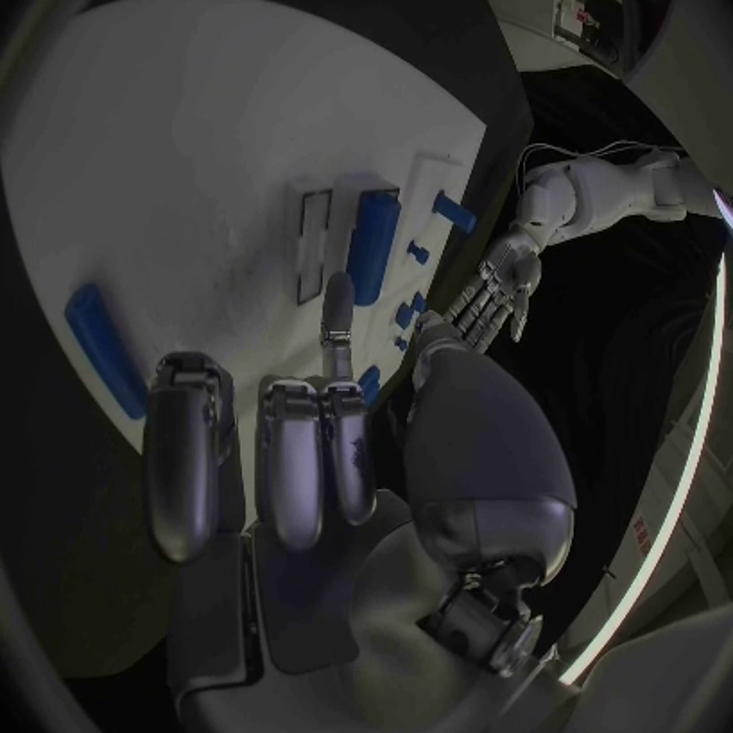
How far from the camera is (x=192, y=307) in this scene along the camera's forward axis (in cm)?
9.3

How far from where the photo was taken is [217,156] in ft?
0.222

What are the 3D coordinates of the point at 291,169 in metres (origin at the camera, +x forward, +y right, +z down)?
(0.096, -0.036, -0.074)

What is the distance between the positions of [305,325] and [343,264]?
1.87 inches

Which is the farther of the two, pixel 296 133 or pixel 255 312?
pixel 255 312

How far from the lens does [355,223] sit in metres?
0.135

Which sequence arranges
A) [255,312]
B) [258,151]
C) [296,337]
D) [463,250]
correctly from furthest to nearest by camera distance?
[463,250] > [296,337] > [255,312] > [258,151]

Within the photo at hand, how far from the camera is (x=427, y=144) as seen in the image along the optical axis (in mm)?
162

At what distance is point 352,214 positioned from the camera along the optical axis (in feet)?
0.424

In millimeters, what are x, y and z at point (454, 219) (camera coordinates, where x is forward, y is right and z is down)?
(208, 85, -114)

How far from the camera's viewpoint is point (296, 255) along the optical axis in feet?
0.394

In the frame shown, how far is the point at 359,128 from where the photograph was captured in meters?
0.109

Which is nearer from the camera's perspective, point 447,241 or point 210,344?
point 210,344

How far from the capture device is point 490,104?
20.2 cm

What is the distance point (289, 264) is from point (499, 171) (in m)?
0.465

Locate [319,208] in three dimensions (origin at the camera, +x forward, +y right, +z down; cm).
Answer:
(11.2, -2.4, -6.4)

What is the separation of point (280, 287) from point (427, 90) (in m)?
0.154

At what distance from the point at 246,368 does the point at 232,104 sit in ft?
0.386

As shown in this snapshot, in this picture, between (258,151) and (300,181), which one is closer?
(258,151)

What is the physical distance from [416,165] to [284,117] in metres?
0.125

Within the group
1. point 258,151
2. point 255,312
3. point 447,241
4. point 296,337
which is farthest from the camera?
point 447,241

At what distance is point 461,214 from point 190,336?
22.9 centimetres

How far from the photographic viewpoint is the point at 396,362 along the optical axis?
0.459 metres
